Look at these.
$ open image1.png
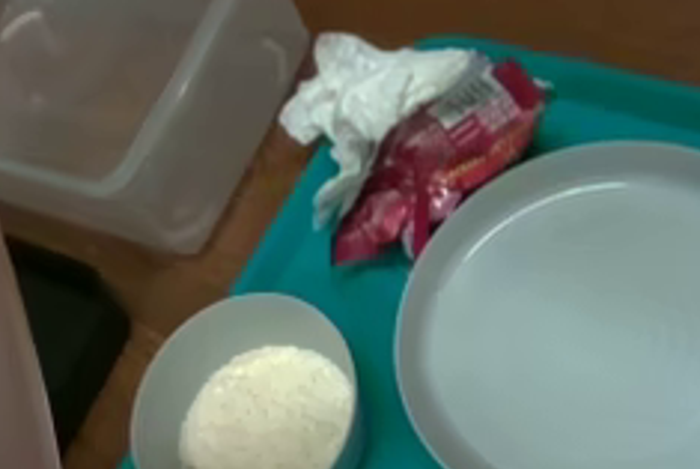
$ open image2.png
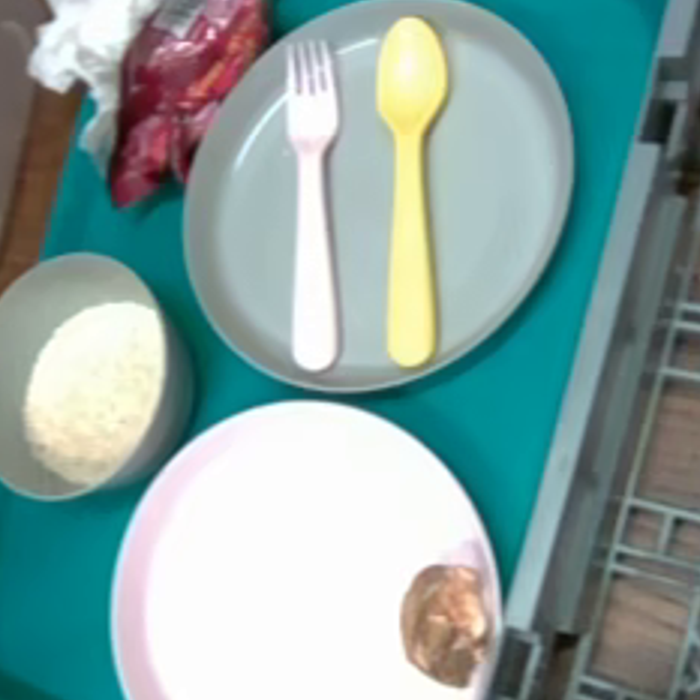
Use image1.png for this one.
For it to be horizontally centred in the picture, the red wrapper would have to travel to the left.
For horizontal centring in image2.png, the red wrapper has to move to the right.
